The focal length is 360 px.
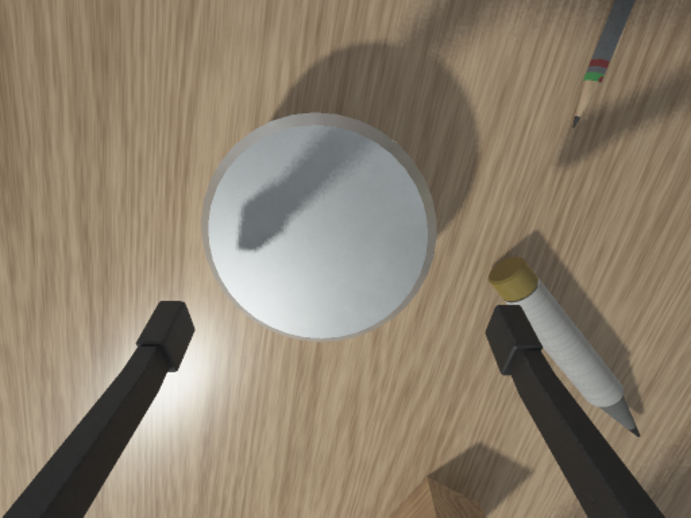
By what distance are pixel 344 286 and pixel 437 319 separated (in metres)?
0.065

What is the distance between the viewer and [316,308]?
0.437 ft

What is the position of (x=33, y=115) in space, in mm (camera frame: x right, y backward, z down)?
(-128, -146, -59)

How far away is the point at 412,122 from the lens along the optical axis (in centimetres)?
14.5

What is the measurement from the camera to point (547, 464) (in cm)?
20.0

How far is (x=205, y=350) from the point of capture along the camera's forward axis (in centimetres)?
18.0

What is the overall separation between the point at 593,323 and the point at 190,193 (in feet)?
0.648

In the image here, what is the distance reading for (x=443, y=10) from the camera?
13.3 cm

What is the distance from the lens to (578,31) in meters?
0.135

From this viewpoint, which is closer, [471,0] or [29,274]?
[471,0]

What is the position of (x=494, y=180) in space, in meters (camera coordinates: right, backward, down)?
(0.064, -0.152, -0.034)

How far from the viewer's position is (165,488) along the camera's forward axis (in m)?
0.209

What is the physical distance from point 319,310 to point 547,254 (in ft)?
0.354

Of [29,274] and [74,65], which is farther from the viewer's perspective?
[29,274]

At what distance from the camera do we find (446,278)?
0.166 metres

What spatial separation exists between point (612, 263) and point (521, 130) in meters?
0.076

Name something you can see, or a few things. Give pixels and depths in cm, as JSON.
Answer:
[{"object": "can", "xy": [319, 227], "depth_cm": 12.4}, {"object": "marker", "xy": [562, 339], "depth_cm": 15.6}]

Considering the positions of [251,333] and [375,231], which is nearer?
[375,231]
